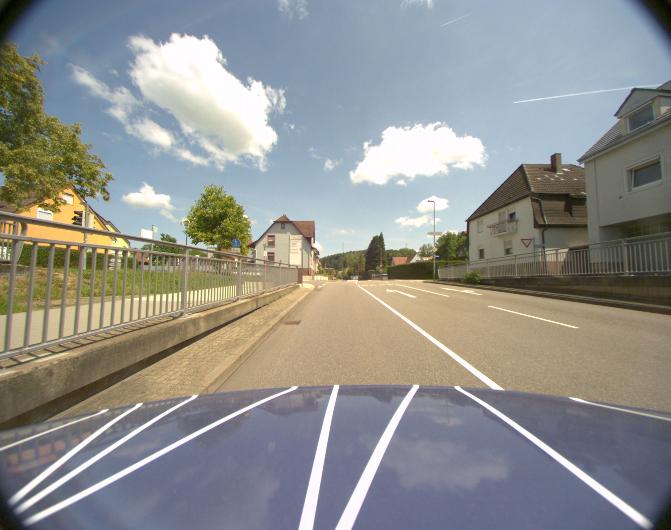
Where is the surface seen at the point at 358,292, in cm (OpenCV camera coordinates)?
(148, 169, 1585)

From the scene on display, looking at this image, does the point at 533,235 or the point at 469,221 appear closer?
the point at 533,235

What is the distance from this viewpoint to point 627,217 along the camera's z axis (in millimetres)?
12889

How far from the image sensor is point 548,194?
1850cm

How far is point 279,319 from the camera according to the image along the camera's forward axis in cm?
706

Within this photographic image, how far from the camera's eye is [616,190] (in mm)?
13416

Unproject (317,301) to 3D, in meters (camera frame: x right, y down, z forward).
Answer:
(-0.96, 1.68, 11.74)

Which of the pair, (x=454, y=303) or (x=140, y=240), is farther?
(x=140, y=240)

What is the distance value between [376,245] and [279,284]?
6296 cm

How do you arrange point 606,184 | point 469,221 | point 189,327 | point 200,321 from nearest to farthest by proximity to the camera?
point 189,327 → point 200,321 → point 606,184 → point 469,221

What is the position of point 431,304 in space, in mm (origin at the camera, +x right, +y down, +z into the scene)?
(4106, 1589, 10246)

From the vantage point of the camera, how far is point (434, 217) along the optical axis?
23.8 m

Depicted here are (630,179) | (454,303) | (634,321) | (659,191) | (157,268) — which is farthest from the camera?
(630,179)

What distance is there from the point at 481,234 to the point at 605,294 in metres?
17.6

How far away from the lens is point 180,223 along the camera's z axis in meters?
19.1

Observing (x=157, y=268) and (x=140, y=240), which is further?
(x=140, y=240)

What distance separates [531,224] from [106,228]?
145 ft

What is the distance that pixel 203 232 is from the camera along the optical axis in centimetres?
2028

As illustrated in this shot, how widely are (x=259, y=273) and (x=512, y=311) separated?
29.6 ft

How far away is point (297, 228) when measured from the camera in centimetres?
3855

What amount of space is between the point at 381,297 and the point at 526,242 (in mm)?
14199

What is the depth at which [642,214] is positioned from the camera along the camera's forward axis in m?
12.3

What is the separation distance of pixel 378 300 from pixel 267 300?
554cm
